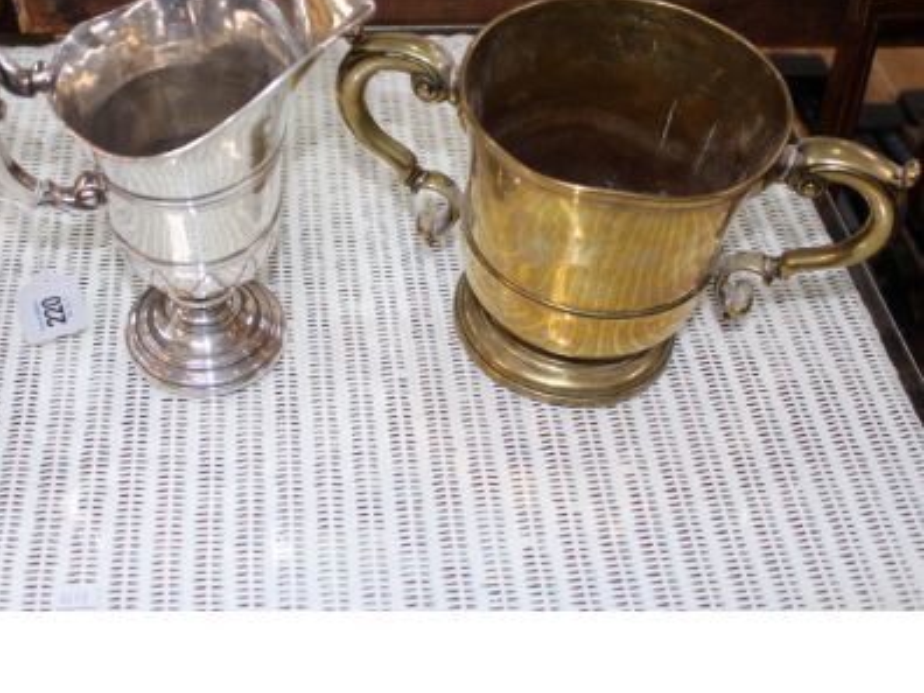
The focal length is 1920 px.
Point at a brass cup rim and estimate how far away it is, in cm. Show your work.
Position in the image: (621, 192)
Edges: (458, 73), (789, 136)
Span in the image = sqrt((789 - 458)**2 + (136 - 73)**2) = 337 px
Real span ~ 15.7 cm
Depth = focal length * real span / span in the image = 1920 * 15.7 / 337 = 89.4 cm
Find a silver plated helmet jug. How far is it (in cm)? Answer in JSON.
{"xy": [173, 138], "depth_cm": 96.5}
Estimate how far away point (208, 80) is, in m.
0.963
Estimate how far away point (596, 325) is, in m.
0.964
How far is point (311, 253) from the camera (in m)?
1.102
